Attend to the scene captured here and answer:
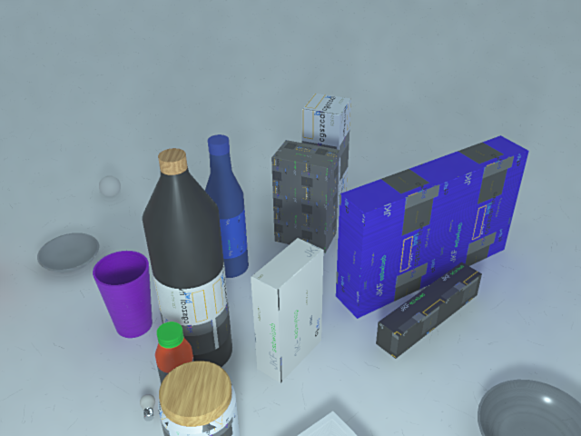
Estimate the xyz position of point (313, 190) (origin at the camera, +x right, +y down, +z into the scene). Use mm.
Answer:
(36, -43, 946)

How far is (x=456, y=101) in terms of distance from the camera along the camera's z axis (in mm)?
1465

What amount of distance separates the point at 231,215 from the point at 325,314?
20.0 cm

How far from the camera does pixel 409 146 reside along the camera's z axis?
50.88 inches

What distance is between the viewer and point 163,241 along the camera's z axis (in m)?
0.680

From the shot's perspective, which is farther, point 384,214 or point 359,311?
point 359,311

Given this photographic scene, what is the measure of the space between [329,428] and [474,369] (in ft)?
0.733

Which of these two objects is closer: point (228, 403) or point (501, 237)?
point (228, 403)

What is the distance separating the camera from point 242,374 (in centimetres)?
81.1

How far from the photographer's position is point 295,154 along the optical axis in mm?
945

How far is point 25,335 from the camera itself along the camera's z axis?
0.873m

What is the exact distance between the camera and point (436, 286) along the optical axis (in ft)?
2.880

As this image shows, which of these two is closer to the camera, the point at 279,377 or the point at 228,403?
the point at 228,403

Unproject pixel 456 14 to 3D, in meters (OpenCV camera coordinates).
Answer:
(0.536, -0.660, 1.981)

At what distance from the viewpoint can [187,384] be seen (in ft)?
2.059

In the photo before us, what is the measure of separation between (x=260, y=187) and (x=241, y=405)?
1.636 ft

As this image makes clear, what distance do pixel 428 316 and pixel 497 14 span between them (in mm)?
1468
